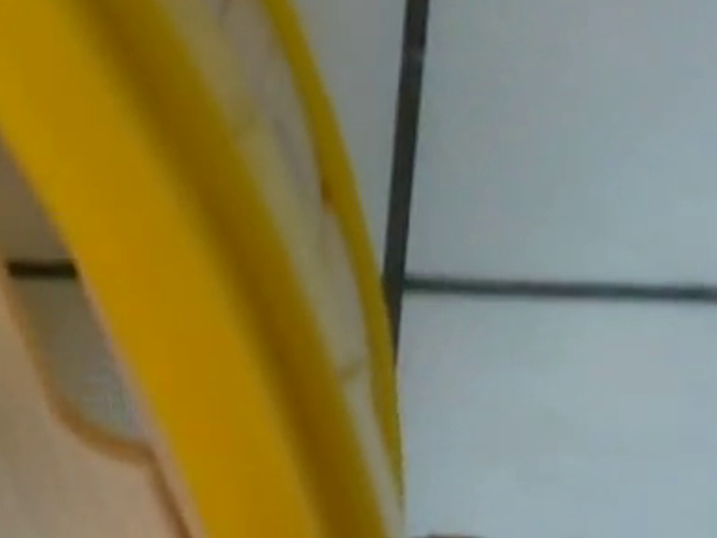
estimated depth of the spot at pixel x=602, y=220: 19.5 cm
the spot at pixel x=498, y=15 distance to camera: 18.4 cm
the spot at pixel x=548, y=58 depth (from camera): 18.6 cm
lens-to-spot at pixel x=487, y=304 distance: 19.9 cm
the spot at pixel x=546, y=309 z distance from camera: 20.0 cm
